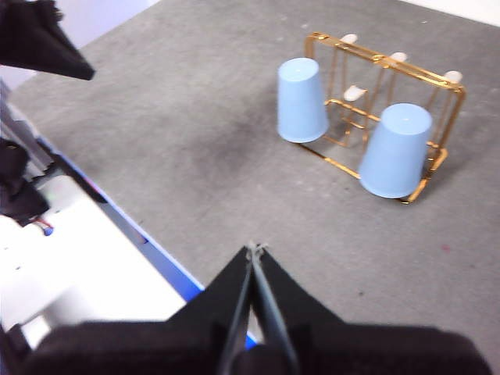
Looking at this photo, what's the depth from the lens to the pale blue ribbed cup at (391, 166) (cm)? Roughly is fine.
45cm.
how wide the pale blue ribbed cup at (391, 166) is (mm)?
73mm.
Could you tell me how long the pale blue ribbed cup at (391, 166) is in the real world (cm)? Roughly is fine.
13cm.
